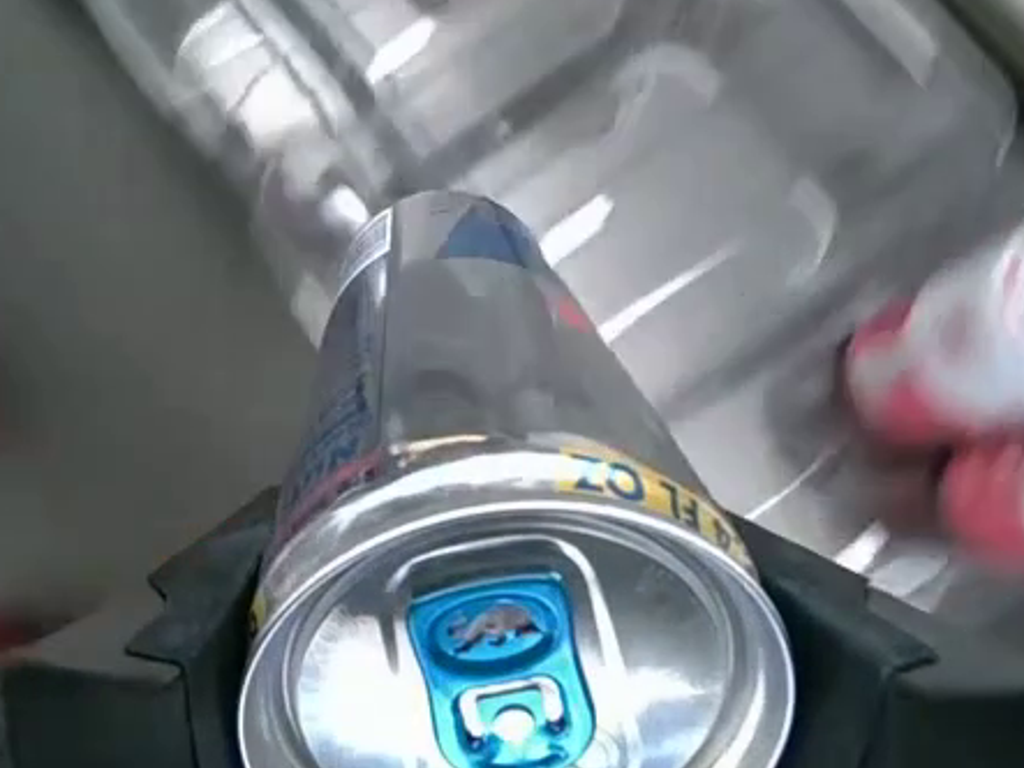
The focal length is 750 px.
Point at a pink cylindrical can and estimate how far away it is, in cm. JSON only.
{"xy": [1015, 345], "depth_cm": 26.8}
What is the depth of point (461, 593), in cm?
7.6
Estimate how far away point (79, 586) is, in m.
0.378
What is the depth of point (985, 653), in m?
0.061
